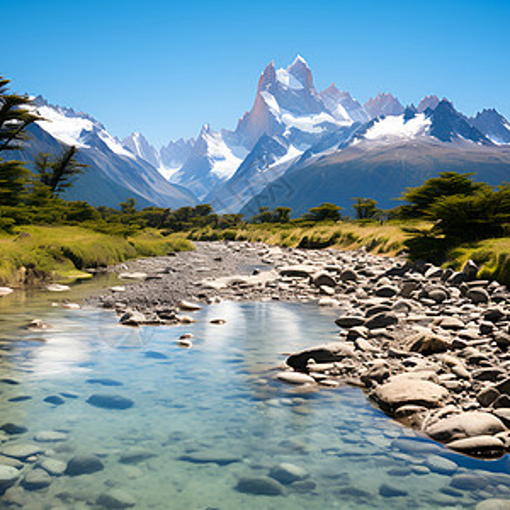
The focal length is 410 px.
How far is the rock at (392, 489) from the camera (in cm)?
335.9
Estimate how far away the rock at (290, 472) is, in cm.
362.7
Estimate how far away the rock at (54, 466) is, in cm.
365.5
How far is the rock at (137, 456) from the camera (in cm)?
393.0
